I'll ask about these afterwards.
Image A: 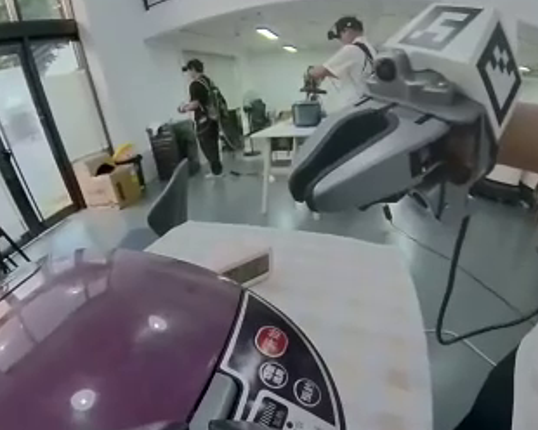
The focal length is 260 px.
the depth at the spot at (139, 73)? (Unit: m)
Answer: Approx. 4.16 m.
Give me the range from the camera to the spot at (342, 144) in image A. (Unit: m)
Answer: Approx. 0.23 m.
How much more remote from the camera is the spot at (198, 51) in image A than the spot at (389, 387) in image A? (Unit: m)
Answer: Approx. 5.44 m.
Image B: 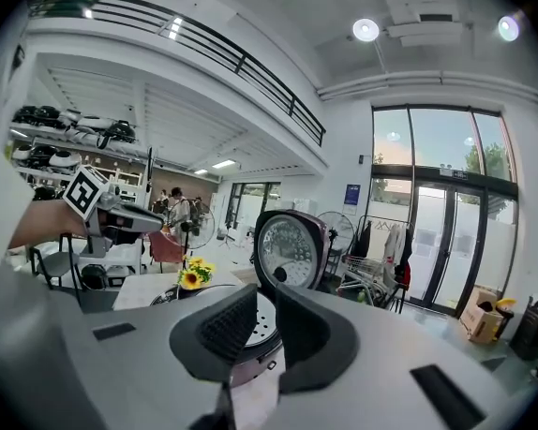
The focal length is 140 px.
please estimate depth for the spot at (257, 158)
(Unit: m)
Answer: Approx. 4.00 m.
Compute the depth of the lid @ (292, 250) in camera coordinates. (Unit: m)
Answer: Approx. 0.40 m.
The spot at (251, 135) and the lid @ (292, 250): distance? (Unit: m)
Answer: Approx. 2.53 m.
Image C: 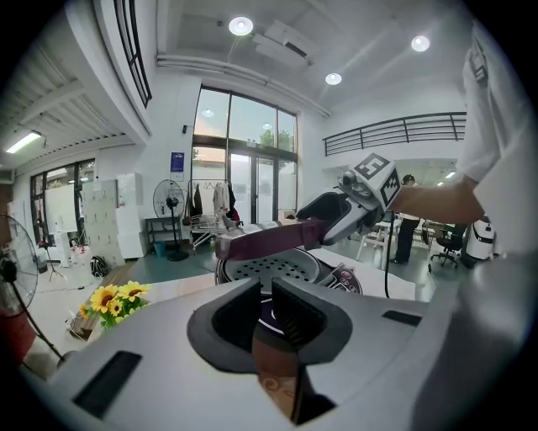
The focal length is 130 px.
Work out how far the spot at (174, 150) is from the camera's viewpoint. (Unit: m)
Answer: Approx. 2.36 m.
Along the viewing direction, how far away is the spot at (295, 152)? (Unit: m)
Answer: Approx. 4.49 m.
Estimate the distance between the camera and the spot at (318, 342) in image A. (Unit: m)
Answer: Approx. 0.40 m.
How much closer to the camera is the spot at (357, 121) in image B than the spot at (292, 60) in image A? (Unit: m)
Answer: 2.84 m.
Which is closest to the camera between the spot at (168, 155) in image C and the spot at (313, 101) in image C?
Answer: The spot at (168, 155) in image C.
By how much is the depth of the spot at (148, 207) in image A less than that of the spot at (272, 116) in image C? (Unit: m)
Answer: 0.65 m.
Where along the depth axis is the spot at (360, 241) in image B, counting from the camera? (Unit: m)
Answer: Approx. 2.48 m.
